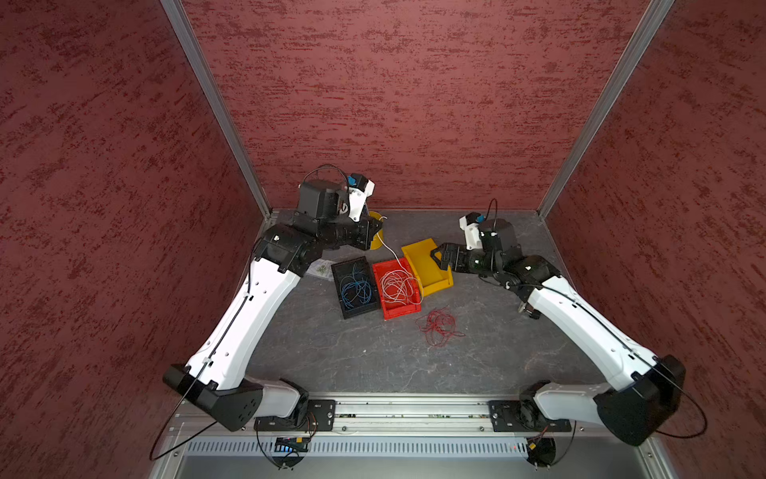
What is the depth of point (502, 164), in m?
1.095
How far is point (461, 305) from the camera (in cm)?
96.2
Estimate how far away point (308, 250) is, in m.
0.453
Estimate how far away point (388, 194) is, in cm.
121.0
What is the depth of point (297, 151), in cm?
105.0
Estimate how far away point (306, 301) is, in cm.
97.3
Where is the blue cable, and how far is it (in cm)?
(360, 291), 95.0 cm
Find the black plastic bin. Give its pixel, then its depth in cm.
(356, 283), 97.7 cm
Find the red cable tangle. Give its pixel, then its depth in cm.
(437, 326), 91.5 cm
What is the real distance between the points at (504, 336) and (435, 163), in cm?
64.5
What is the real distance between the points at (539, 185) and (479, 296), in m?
0.546
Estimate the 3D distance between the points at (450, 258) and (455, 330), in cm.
32.6
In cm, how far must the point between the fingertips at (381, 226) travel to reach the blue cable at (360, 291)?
35.2
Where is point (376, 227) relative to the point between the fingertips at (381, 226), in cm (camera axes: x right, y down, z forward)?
-1.0, 0.3, -0.9
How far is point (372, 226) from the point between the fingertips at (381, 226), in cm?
10.2
